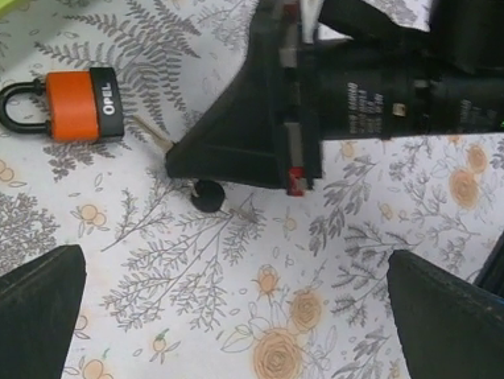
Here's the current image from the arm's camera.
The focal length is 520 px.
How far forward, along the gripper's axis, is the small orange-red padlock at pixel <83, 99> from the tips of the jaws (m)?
0.161 meters
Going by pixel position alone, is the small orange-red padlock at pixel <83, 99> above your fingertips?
yes
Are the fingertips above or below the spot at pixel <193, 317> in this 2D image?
above
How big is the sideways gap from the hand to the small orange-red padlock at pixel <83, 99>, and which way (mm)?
93 millimeters to the left
